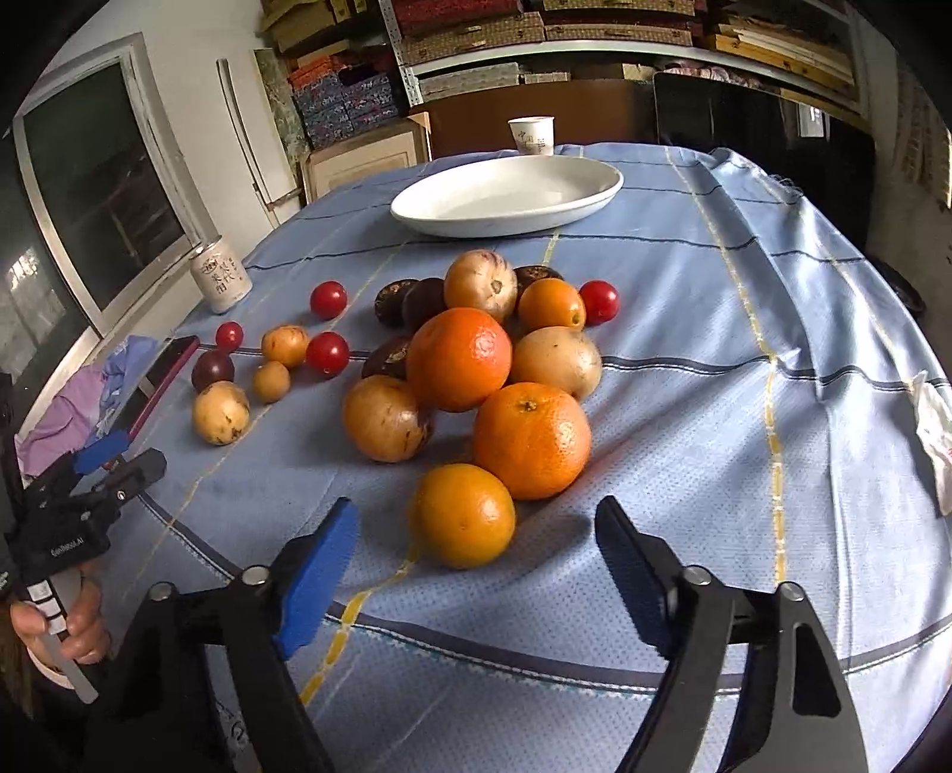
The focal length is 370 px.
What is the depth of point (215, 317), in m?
0.371
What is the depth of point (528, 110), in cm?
100.4
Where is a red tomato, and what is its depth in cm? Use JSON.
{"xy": [600, 299], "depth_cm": 20.2}
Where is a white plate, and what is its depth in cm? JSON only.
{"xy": [517, 194], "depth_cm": 38.9}
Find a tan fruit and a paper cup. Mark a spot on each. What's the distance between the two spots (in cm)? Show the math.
Tan fruit: pixel (481, 280), depth ≈ 18.8 cm
Paper cup: pixel (534, 135), depth ≈ 44.8 cm
Gap across the image ≈ 36.0 cm
Depth gap = 44.8 - 18.8 = 26.0 cm
Straight-line distance = √(gap across the image² + depth gap²) = √(36.0² + 26.0²) = 44.4 cm
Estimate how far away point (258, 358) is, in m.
0.272
